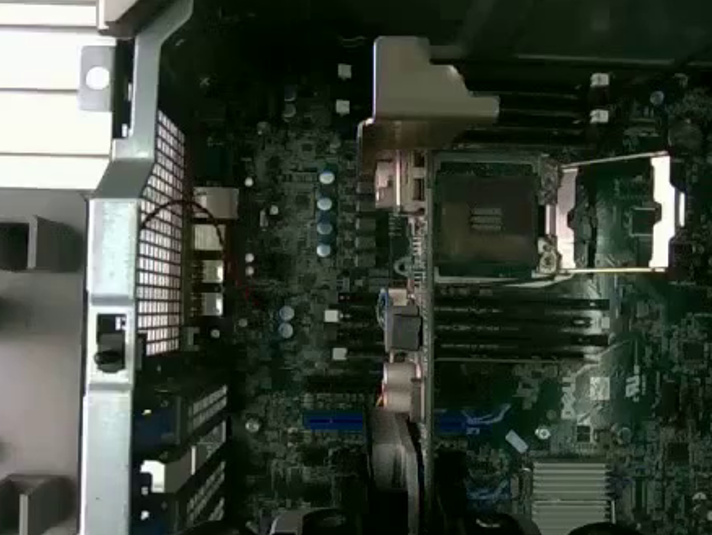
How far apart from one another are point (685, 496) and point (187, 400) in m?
0.282

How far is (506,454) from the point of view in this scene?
0.356 meters

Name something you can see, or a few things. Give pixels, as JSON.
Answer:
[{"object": "gpu", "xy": [399, 379]}]

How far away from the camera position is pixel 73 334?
377 millimetres

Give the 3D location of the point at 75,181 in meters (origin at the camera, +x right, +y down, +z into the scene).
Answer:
(-0.168, -0.052, 0.385)

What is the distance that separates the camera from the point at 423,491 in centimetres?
13.5

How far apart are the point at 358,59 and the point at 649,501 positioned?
0.298m

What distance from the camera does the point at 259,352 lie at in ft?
1.186

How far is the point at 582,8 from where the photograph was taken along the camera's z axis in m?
0.307

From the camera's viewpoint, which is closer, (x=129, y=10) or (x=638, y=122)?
(x=129, y=10)

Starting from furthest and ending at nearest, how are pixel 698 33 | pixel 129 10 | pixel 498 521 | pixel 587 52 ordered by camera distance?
pixel 587 52
pixel 698 33
pixel 129 10
pixel 498 521

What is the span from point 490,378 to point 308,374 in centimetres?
10.3

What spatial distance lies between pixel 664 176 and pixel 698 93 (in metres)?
0.089

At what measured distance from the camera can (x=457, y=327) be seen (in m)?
0.360

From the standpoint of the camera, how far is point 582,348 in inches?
14.14

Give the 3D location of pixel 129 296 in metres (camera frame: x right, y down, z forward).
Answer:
(-0.076, 0.010, 0.216)

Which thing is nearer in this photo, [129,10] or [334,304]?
[129,10]

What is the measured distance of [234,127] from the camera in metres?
0.369
